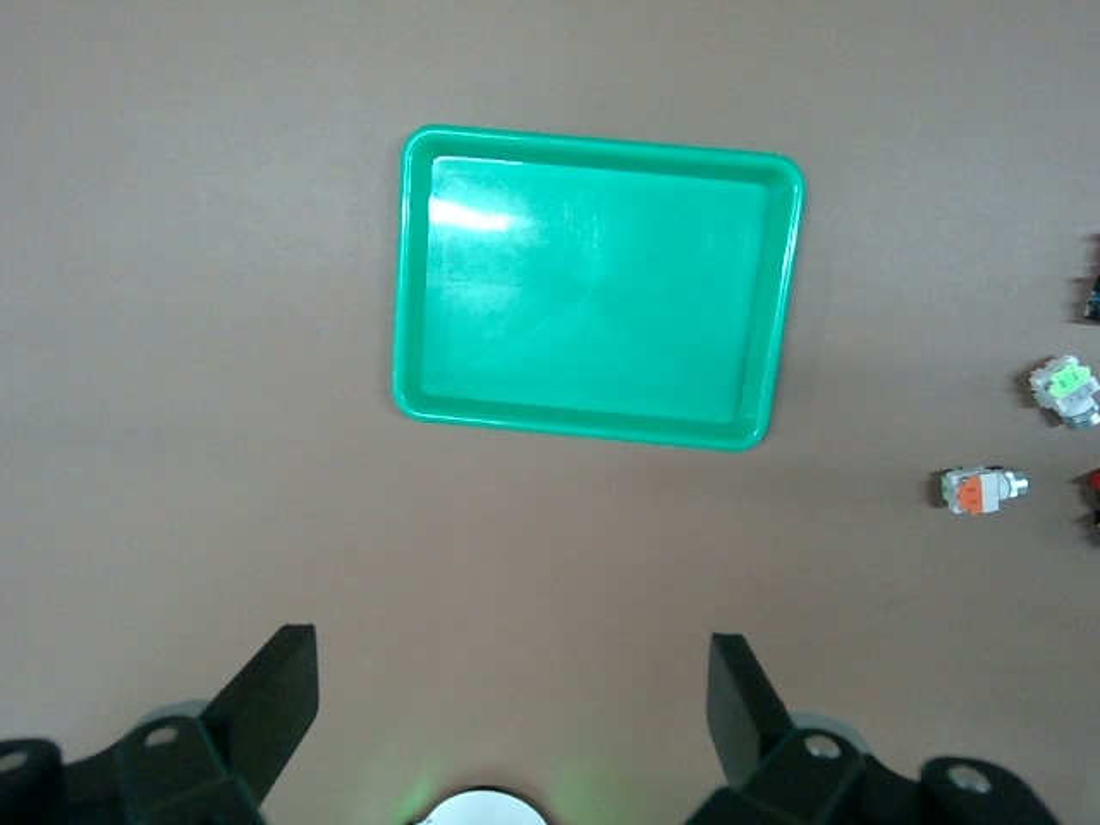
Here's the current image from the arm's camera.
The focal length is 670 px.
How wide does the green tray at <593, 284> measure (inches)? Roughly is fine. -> 13 inches
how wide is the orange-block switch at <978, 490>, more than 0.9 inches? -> yes
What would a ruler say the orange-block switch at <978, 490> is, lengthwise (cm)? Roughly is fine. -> 7 centimeters
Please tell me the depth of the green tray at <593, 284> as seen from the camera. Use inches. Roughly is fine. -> 23 inches
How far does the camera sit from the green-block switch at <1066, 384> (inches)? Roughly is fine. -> 22 inches
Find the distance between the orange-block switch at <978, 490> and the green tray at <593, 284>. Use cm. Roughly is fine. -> 39 centimeters
